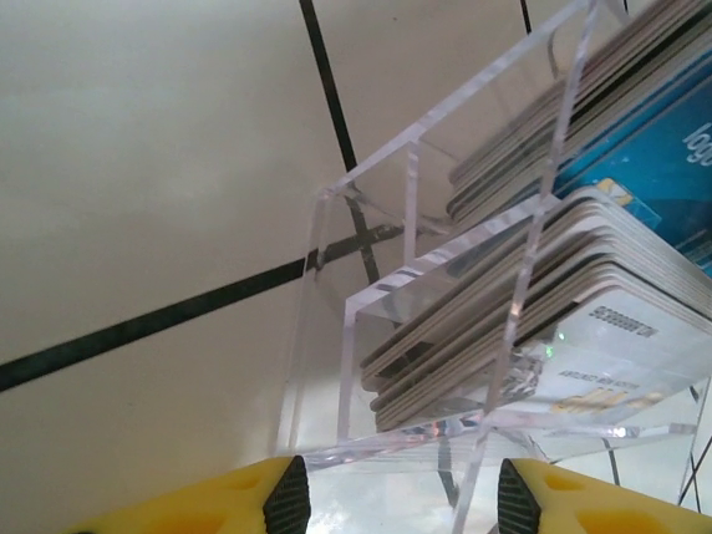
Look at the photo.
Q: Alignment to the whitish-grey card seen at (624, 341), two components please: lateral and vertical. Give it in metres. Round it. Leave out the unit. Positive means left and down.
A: -0.04, -0.03
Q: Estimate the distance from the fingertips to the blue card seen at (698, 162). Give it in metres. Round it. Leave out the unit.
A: 0.08
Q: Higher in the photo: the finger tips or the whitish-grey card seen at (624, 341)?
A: the whitish-grey card seen at (624, 341)
